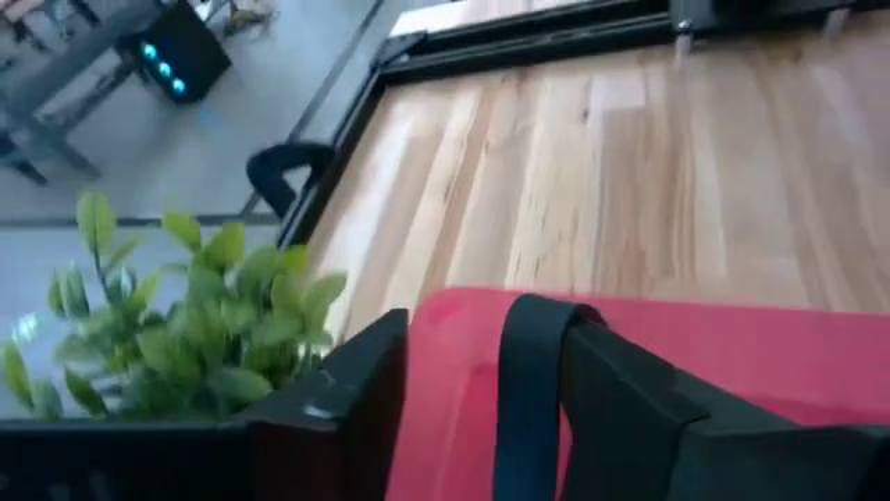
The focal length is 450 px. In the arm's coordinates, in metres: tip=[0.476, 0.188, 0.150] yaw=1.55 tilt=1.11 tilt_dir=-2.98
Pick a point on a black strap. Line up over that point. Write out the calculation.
Black strap: pixel (543, 317)
Where the gripper would land: (577, 493)
Gap right in the picture ≈ 0.013 m (as if seen from straight overhead; perspective puts the point's pixel left of the landing spot)
Gap up in the picture ≈ 0.001 m
Picture right, in the arm's axes = (cos(yaw), sin(yaw)) = (cos(1.55), sin(1.55)) = (0.021, 1.000)
Picture up, in the arm's axes = (-sin(yaw), cos(yaw)) = (-1.000, 0.021)
Move = gap right * picture right + gap up * picture up = 0.013 * (0.021, 1.000) + 0.001 * (-1.000, 0.021) = (-0.001, 0.013) m
New position = tip + move = (0.476, 0.188) + (-0.001, 0.013) = (0.475, 0.201) m
Distance to move = sqrt((-0.001)^2 + 0.013^2) = 0.013 m
Already lined up (within 0.02 m)? 0.013 < 0.02, so yes
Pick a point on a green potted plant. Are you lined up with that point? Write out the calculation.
Green potted plant: pixel (184, 362)
Where the gripper would land: (577, 493)
Gap right in the picture ≈ -0.120 m
Gap up in the picture ≈ 0.021 m
Picture right, in the arm's axes = (cos(yaw), sin(yaw)) = (cos(1.55), sin(1.55)) = (0.021, 1.000)
Picture up, in the arm's axes = (-sin(yaw), cos(yaw)) = (-1.000, 0.021)
Move = gap right * picture right + gap up * picture up = -0.120 * (0.021, 1.000) + 0.021 * (-1.000, 0.021) = (-0.024, -0.120) m
New position = tip + move = (0.476, 0.188) + (-0.024, -0.120) = (0.452, 0.068) m
Distance to move = sqrt((-0.024)^2 + (-0.120)^2) = 0.122 m
Lined up (within 0.02 m)? 0.122 >= 0.02, so no
